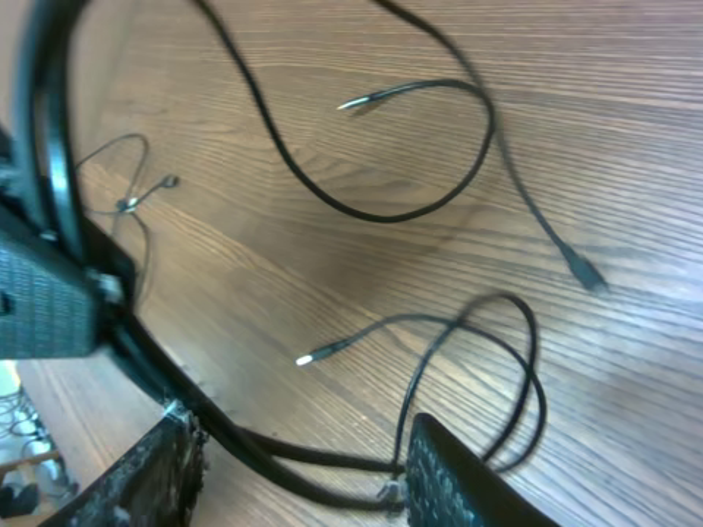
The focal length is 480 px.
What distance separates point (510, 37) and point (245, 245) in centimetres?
33.0

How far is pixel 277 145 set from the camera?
529mm

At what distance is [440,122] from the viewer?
0.42 metres

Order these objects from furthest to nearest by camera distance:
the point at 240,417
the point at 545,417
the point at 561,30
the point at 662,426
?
1. the point at 240,417
2. the point at 561,30
3. the point at 545,417
4. the point at 662,426

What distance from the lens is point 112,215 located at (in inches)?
28.60

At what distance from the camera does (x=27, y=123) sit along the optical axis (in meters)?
0.07

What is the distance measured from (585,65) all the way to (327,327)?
0.30 metres

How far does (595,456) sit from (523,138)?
229mm

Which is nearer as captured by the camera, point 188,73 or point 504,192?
point 504,192

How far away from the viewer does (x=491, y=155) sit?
0.39 m

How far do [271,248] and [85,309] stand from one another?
0.44m

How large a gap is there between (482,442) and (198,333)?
34.6 cm

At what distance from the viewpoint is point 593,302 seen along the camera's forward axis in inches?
13.01

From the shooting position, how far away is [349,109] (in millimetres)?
481

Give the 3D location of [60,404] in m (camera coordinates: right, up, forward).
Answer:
(-0.463, -0.226, 0.717)

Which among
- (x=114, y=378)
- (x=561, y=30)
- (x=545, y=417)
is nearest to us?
(x=545, y=417)

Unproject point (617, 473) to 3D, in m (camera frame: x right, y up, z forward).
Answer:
(0.164, -0.130, 0.307)

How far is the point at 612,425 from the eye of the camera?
0.31m

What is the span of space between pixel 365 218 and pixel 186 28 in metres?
0.47

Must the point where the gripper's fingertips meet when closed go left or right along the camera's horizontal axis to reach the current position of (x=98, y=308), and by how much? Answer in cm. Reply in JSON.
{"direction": "left", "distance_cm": 3.5}

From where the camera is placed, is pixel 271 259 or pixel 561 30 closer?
pixel 561 30

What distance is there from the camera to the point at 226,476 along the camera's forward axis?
0.49 m

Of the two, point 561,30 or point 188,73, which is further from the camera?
point 188,73

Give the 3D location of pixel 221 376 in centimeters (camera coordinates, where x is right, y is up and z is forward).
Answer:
(-14.5, -12.7, 52.1)

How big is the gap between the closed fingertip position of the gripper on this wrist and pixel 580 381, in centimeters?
28.5

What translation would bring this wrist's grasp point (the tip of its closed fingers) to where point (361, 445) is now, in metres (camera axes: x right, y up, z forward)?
(0.016, -0.122, 0.315)

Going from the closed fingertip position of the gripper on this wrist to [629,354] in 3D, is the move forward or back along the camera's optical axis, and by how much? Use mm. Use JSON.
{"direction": "forward", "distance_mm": 220}
